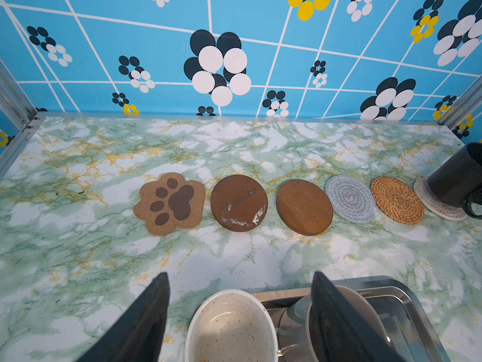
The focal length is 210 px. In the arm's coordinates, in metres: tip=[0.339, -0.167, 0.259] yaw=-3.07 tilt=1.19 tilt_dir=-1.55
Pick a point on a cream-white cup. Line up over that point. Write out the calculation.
Cream-white cup: at (231, 328)
Where the gripper would land: (215, 334)
Gap right in the picture ≈ 0.020 m
Gap up in the picture ≈ 0.006 m
Picture right, in the arm's axes = (cos(yaw), sin(yaw)) = (cos(-3.07), sin(-3.07)) = (-0.997, -0.072)
Picture up, in the arm's axes = (-sin(yaw), cos(yaw)) = (0.072, -0.997)
Move = gap right × picture right + gap up × picture up = 0.020 × (-0.997, -0.072) + 0.006 × (0.072, -0.997) = (-0.020, -0.007) m
Target = tip + move = (0.339, -0.167) + (-0.020, -0.007) = (0.319, -0.174) m
Length of the move = √((-0.020)² + (-0.007)²) = 0.021 m
Lined up already (within 0.02 m)? 0.021 ≥ 0.02, so no
